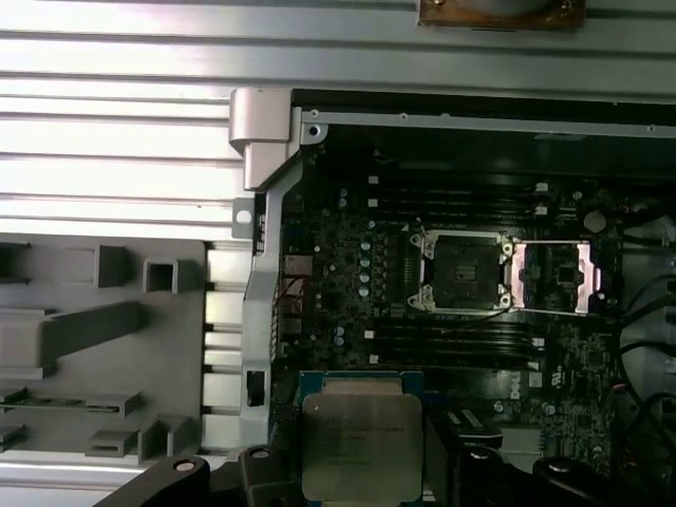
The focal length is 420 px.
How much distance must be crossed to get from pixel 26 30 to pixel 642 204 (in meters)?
0.621

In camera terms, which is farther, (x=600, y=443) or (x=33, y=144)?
(x=33, y=144)

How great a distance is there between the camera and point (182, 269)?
368mm

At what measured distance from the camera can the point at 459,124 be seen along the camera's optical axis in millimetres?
232

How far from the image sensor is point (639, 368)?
38.8cm

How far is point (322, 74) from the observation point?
1.329 feet

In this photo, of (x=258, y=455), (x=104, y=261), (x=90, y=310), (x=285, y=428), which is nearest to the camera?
(x=258, y=455)

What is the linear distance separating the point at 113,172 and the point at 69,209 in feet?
0.188

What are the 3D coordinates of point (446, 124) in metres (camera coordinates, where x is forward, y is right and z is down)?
(0.232, 0.061, -0.074)

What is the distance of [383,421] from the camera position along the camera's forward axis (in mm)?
147

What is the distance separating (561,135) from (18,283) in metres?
0.473

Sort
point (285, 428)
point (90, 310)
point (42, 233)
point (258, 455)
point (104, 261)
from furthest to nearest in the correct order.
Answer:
1. point (42, 233)
2. point (104, 261)
3. point (90, 310)
4. point (285, 428)
5. point (258, 455)

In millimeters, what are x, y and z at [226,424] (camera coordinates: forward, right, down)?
(403, -106, 160)

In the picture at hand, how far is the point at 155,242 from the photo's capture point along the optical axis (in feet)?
1.311

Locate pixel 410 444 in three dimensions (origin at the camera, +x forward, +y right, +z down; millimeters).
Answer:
(147, 26, 66)

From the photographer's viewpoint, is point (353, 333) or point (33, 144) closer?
point (353, 333)

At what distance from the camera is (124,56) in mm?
408

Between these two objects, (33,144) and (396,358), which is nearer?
(396,358)

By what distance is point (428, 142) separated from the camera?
0.899 ft

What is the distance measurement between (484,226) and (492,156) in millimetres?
81

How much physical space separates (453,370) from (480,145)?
0.206 meters

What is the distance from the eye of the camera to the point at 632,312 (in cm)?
38.6

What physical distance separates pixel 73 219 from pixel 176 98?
0.511 ft
